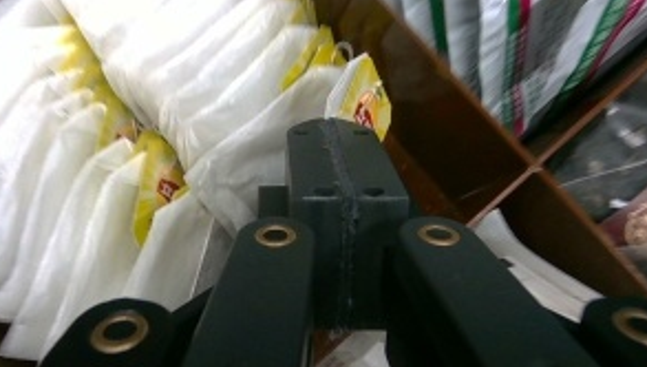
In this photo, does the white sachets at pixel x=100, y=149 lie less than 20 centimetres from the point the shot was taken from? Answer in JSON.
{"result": true}
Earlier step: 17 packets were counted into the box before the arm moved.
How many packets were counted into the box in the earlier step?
17 packets
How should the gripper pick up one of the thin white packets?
Pinch one gently by its edge
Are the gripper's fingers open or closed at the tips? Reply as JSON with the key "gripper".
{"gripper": "closed"}
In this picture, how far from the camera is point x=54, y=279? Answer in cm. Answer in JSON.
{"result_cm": 11.0}
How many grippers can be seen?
One
